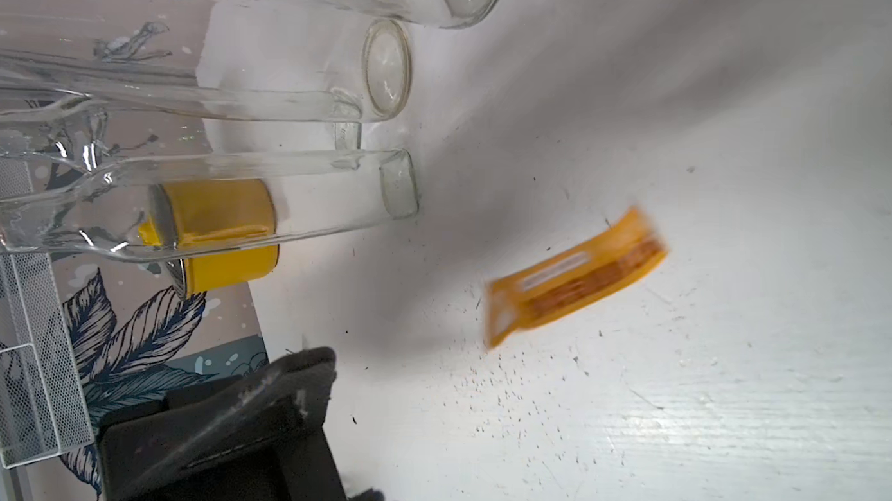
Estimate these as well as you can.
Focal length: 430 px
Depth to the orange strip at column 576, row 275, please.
25.4 centimeters
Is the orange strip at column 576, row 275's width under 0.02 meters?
No
